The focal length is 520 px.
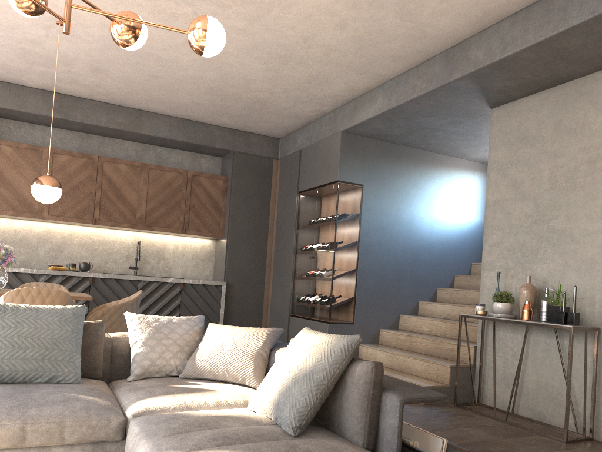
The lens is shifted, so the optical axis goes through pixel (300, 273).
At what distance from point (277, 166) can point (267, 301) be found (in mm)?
1916

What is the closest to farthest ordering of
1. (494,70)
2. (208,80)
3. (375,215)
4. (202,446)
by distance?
(202,446)
(494,70)
(208,80)
(375,215)

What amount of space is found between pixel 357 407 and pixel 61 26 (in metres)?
4.25

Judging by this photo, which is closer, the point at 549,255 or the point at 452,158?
the point at 549,255

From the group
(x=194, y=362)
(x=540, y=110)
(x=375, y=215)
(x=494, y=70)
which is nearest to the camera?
(x=194, y=362)

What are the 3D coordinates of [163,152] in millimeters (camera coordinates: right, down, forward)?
(-1909, -1673, 7190)

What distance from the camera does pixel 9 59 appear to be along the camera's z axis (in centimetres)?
527

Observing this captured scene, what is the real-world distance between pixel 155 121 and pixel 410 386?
560 centimetres

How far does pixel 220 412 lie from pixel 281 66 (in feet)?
12.1

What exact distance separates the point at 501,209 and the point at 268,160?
363 centimetres

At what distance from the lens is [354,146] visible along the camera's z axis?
19.7ft

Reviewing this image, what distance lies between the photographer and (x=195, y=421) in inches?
85.1

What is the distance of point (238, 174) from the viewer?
23.5ft

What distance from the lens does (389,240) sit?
6234 mm

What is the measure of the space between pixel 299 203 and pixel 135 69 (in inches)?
99.3

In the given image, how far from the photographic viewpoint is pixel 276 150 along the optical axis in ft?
24.4

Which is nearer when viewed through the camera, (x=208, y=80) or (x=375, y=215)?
(x=208, y=80)

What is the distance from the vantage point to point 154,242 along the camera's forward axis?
7151mm

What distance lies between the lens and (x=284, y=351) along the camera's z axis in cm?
249

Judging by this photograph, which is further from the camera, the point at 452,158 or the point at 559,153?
the point at 452,158

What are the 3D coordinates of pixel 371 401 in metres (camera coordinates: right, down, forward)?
(0.28, 0.51, 2.07)

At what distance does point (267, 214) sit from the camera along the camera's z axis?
7352mm

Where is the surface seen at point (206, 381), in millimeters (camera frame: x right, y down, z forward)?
(-545, 623, 2997)
